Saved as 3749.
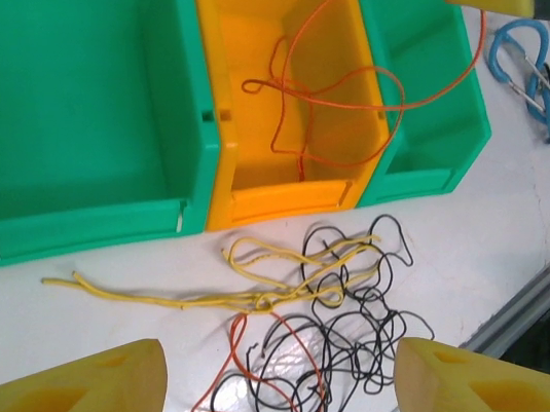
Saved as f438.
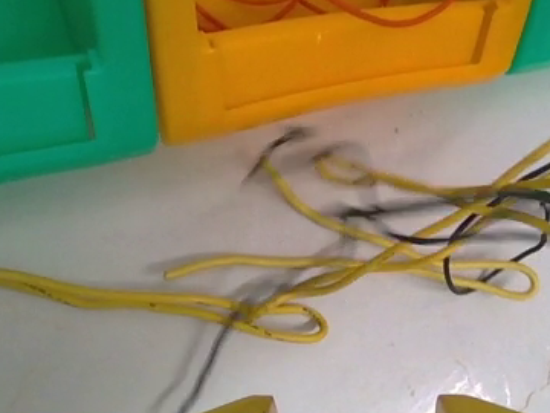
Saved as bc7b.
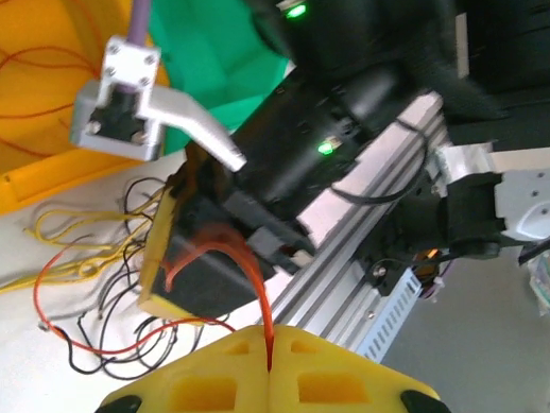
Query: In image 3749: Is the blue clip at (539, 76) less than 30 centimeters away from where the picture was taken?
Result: No
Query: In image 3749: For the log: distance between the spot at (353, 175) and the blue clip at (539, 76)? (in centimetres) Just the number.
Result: 38.3
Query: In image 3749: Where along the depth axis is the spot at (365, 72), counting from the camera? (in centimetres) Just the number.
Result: 26.9
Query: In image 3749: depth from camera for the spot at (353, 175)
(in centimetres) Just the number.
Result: 28.9
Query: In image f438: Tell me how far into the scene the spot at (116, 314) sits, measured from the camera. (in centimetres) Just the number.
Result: 17.6
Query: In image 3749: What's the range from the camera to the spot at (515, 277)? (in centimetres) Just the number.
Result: 45.0
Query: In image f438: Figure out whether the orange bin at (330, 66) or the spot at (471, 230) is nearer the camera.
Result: orange bin at (330, 66)
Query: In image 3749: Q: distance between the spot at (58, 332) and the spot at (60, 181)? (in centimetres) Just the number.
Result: 8.7
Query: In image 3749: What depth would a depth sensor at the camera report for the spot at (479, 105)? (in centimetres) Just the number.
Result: 32.7
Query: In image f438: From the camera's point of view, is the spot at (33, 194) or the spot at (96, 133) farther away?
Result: spot at (33, 194)
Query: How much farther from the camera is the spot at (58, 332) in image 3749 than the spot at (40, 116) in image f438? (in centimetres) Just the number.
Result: 8.3
